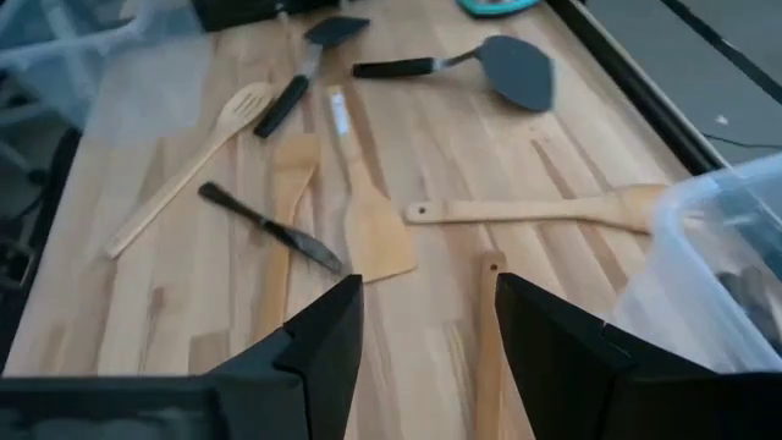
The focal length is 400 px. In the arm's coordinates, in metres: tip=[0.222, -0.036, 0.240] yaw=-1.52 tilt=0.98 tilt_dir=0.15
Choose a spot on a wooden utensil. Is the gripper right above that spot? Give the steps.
Wooden utensil: pixel (381, 249)
Going straight down, the gripper lands at: (454, 425)
Error right in the picture ≈ -0.062 m
Error up in the picture ≈ 0.162 m
Picture right, in the arm's axes = (cos(yaw), sin(yaw)) = (cos(-1.52), sin(-1.52)) = (0.051, -0.999)
Picture up, in the arm's axes = (-sin(yaw), cos(yaw)) = (0.999, 0.051)
Move = error right × picture right + error up × picture up = -0.062 × (0.051, -0.999) + 0.162 × (0.999, 0.051) = (0.159, 0.070) m
Goal = tip + move = (0.222, -0.036) + (0.159, 0.070) = (0.381, 0.034) m
Distance to move = √(0.159² + 0.070²) = 0.174 m
Lined up (within 0.02 m)? 0.174 ≥ 0.02, so no
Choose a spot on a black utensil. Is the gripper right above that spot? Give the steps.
Black utensil: pixel (291, 237)
Going straight down, the gripper lands at: (454, 425)
Error right in the picture ≈ -0.159 m
Error up in the picture ≈ 0.180 m
Picture right, in the arm's axes = (cos(yaw), sin(yaw)) = (cos(-1.52), sin(-1.52)) = (0.051, -0.999)
Picture up, in the arm's axes = (-sin(yaw), cos(yaw)) = (0.999, 0.051)
Move = error right × picture right + error up × picture up = -0.159 × (0.051, -0.999) + 0.180 × (0.999, 0.051) = (0.172, 0.168) m
Goal = tip + move = (0.222, -0.036) + (0.172, 0.168) = (0.394, 0.132) m
Distance to move = √(0.172² + 0.168²) = 0.240 m
Lined up (within 0.02 m)? 0.240 ≥ 0.02, so no
